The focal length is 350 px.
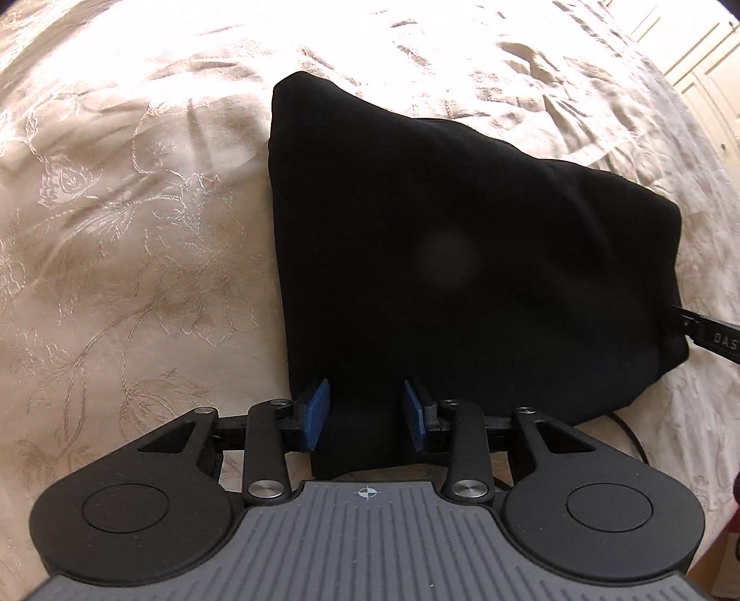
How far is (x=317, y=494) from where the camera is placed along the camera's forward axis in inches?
2.37

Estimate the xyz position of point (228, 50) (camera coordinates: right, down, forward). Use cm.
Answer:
(-10.4, -19.2, 18.4)

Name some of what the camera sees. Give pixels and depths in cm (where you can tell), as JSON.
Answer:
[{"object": "black pants", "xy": [462, 259], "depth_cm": 16.4}, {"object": "whole bed", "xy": [116, 230], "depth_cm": 14.7}, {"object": "thin black cable", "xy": [632, 434]}]

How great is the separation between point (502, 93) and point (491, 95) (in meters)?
0.015

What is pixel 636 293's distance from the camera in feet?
0.608

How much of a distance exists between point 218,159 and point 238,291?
0.081 m

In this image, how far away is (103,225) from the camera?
5.72 inches

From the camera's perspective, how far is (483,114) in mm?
216

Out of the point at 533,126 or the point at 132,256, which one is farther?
the point at 533,126

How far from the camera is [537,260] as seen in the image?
0.174 m

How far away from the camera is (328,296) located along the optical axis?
15.1cm

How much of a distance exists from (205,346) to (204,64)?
0.201m

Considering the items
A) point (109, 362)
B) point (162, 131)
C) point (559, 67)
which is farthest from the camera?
point (559, 67)

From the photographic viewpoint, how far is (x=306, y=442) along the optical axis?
0.091m

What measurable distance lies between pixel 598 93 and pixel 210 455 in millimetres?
475

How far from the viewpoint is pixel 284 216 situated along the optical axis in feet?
0.512

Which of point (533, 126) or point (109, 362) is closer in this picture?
point (109, 362)

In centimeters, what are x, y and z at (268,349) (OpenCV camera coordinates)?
(-4.7, 1.9, 15.4)
